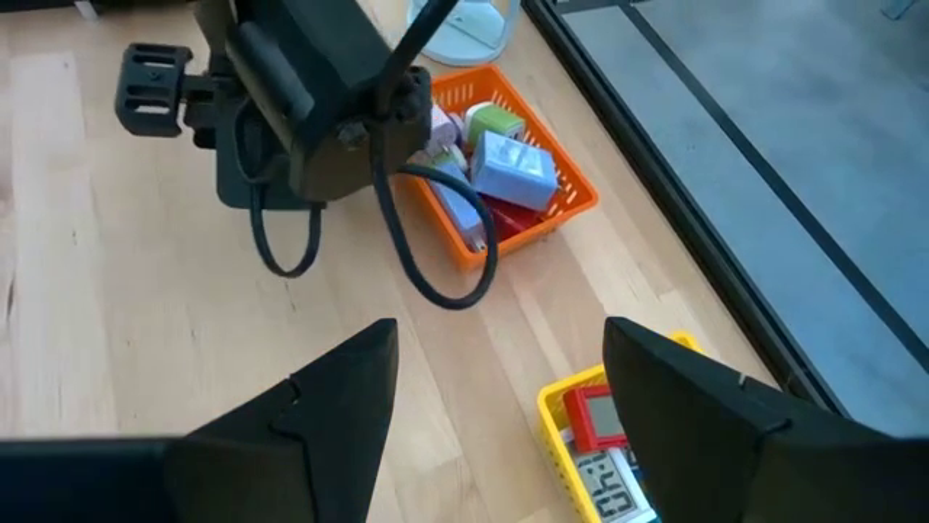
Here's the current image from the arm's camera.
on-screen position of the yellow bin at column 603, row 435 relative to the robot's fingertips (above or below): Below
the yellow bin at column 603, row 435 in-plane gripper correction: Right: 7 cm, down: 13 cm
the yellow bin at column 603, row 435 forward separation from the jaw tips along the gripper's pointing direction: 12 cm
